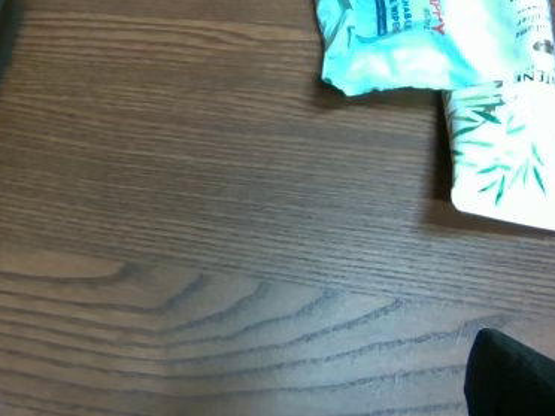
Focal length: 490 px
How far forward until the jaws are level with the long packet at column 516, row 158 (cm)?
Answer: 13.6 centimeters.
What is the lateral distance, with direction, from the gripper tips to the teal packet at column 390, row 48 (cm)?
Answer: 9.6 centimeters right.
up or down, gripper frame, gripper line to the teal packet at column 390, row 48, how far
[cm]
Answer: 2.5 centimeters up.
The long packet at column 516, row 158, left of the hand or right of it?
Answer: Right.
